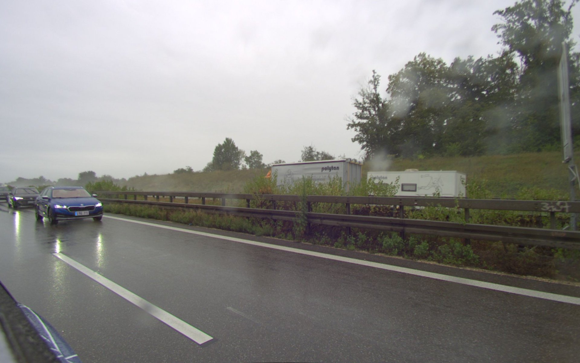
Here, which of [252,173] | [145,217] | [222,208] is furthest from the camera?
[252,173]

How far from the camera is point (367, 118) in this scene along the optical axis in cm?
5037

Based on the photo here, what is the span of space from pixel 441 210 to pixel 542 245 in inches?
64.5

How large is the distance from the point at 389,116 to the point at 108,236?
4718cm

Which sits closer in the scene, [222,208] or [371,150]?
[222,208]

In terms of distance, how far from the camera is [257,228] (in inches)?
358

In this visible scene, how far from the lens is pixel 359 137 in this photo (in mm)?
53838

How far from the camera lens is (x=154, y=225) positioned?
1156cm

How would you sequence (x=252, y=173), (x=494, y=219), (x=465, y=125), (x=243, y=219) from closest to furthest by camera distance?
1. (x=494, y=219)
2. (x=243, y=219)
3. (x=465, y=125)
4. (x=252, y=173)

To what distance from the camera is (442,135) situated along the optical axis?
145 ft

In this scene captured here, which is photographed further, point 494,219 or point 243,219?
point 243,219

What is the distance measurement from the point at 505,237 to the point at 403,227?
1.76 metres

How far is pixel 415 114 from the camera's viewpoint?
51.0m

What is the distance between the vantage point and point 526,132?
37.8 meters

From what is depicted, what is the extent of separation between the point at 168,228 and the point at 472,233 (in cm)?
901

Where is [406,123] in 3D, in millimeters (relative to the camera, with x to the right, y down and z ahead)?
(20608, -9362, 51276)

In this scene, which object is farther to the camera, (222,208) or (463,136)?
(463,136)

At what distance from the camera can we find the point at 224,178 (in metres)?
58.4

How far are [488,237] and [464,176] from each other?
13.3 m

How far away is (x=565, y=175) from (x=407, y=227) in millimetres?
27160

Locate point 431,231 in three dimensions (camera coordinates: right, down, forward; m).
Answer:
(2.95, 1.00, 6.11)

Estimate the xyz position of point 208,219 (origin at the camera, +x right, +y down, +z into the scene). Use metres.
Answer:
(-2.75, 1.36, 10.74)

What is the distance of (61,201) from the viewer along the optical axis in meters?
12.0
